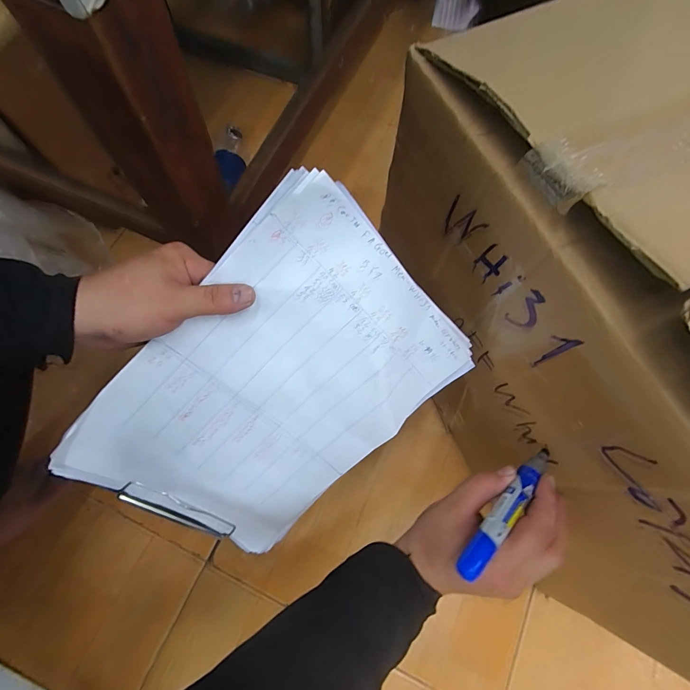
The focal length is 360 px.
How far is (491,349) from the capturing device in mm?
327

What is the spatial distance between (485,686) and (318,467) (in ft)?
1.185

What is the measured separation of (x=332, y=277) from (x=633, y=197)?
0.628 ft

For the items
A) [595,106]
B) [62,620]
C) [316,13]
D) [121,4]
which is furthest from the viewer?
[316,13]

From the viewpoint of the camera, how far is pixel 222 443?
312mm

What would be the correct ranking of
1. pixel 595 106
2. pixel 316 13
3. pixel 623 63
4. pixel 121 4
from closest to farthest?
pixel 121 4
pixel 595 106
pixel 623 63
pixel 316 13

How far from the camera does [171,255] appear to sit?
259 mm

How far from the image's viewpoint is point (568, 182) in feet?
0.676

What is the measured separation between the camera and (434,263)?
1.193 ft

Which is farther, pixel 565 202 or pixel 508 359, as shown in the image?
pixel 508 359

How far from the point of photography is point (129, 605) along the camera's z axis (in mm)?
452

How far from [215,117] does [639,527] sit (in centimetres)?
80.4

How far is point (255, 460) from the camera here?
1.078 feet

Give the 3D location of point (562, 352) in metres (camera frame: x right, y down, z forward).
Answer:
(0.149, 0.005, 0.246)

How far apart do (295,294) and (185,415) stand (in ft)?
0.443

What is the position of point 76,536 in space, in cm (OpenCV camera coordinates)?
(-35.6, 25.3, 47.4)

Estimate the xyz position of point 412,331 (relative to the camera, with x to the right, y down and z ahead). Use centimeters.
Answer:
(5.8, -1.2, 30.8)

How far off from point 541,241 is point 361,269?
0.407ft

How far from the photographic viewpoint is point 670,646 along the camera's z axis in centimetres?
26.9

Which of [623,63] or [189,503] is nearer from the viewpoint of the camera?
[623,63]

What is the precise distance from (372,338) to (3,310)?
0.817ft

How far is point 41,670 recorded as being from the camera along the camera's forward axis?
16.88 inches

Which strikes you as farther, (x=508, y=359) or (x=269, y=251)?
(x=508, y=359)
